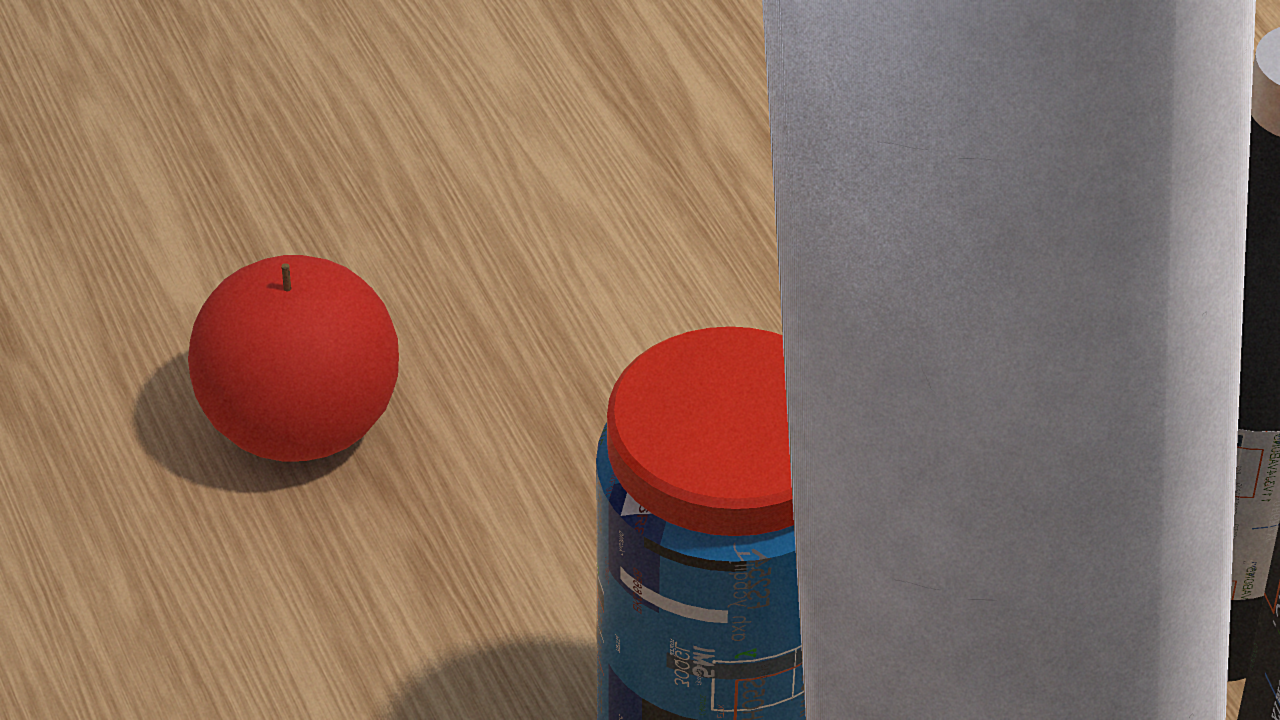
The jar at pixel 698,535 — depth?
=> 91.4 centimetres
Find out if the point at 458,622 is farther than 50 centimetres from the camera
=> yes
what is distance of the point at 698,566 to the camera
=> 91.7 centimetres
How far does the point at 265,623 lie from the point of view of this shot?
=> 106.9 centimetres
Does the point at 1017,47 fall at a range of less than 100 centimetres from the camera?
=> yes
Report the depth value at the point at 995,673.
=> 50.2 centimetres
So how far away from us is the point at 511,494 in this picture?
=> 110.9 centimetres
